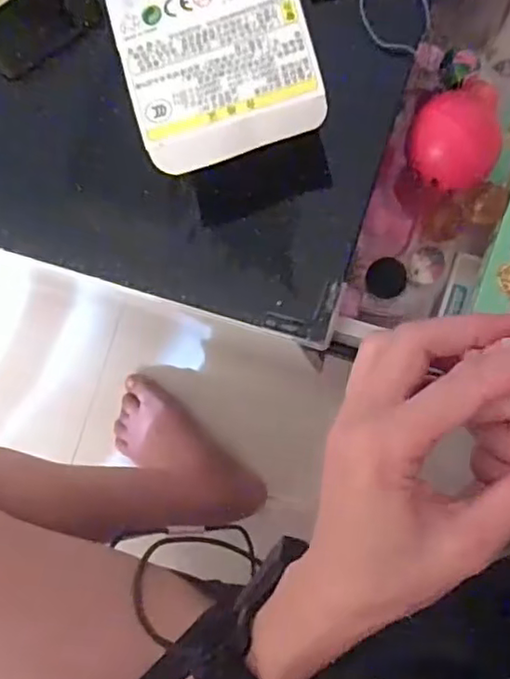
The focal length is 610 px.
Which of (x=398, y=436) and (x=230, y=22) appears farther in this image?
(x=230, y=22)

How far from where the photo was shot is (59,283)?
2.474 feet

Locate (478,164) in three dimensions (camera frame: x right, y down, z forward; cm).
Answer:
(14.7, -11.3, 40.1)

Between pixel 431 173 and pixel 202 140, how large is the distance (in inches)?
6.09

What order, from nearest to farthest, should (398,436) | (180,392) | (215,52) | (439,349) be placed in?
(398,436) < (439,349) < (215,52) < (180,392)

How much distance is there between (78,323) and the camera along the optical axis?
0.756 metres

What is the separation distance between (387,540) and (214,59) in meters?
0.260

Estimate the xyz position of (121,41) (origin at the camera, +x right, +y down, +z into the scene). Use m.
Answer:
(-0.070, -0.158, 0.350)

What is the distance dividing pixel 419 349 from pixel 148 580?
1.050 ft

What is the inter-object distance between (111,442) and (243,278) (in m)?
0.406

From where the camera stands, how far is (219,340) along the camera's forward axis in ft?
2.425

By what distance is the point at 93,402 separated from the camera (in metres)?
0.746

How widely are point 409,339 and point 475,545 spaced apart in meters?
0.084

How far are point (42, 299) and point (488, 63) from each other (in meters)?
0.540

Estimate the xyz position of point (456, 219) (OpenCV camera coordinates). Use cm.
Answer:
(13.7, -8.0, 41.4)

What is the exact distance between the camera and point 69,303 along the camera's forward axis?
0.757 metres

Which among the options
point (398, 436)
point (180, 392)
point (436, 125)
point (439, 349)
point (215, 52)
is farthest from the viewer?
point (180, 392)

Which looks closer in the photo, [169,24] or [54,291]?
[169,24]

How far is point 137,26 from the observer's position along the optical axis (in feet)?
1.146

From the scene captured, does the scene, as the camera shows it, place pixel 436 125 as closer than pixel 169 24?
No

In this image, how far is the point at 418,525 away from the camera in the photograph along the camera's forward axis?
221mm

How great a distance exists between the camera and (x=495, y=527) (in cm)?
21.6

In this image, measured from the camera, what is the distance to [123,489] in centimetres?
56.0
